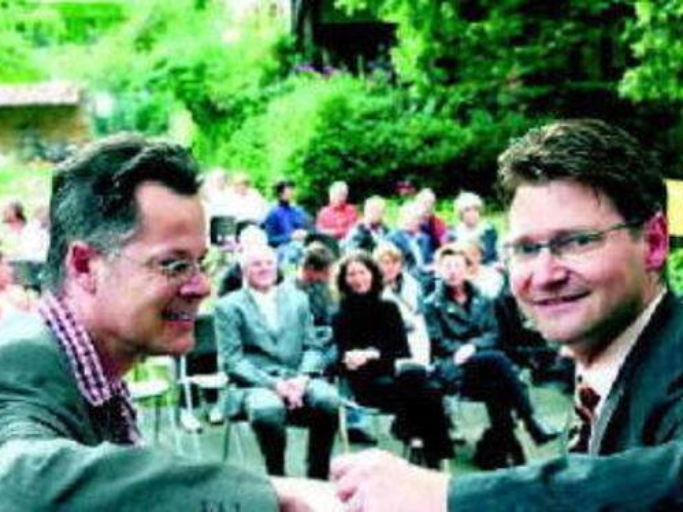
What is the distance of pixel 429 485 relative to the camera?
136cm

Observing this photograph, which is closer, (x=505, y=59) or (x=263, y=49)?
(x=505, y=59)

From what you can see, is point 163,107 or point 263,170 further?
point 163,107

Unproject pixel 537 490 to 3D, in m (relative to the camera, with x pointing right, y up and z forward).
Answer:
(0.21, -0.25, 1.30)

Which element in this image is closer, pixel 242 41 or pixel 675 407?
pixel 675 407

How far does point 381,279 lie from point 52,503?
707 cm

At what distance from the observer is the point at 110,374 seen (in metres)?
1.81

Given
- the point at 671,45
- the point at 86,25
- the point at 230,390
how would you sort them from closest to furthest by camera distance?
the point at 230,390, the point at 671,45, the point at 86,25

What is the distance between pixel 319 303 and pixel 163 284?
7.29 m

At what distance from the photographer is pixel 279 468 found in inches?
297

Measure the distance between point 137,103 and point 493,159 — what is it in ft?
114

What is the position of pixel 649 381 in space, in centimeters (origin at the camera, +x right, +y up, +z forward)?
(39, -16, 155)

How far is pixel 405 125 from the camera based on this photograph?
2288 cm

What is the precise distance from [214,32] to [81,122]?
35.2 m

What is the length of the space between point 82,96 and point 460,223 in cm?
5460

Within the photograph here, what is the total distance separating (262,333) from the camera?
26.0 feet

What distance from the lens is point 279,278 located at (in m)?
10.9

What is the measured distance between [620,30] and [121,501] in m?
21.3

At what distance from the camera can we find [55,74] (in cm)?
6580

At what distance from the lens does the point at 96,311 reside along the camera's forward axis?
1804 mm

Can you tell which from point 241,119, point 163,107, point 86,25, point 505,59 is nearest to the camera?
point 505,59

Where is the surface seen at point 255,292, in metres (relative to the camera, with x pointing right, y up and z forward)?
(-0.57, -0.24, 8.05)

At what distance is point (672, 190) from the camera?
720 inches
